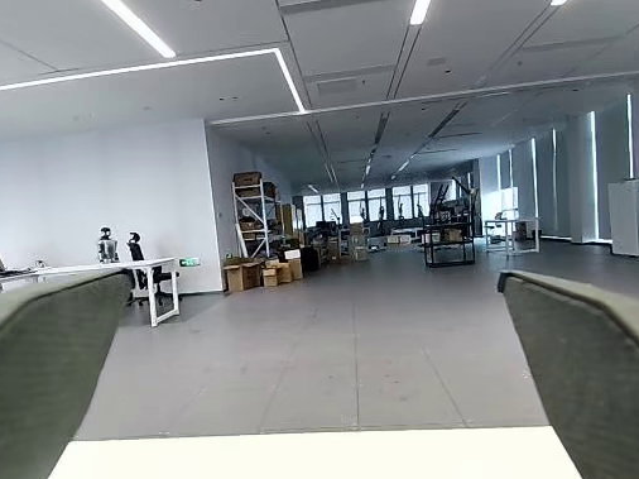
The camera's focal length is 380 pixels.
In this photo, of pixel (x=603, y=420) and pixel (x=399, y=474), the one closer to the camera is pixel (x=603, y=420).
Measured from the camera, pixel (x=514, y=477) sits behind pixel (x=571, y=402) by 0.267 m.
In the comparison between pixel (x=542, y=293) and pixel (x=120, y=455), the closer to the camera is pixel (x=542, y=293).
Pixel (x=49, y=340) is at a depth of 0.065 m.
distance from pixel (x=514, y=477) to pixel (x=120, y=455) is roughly 0.416 m
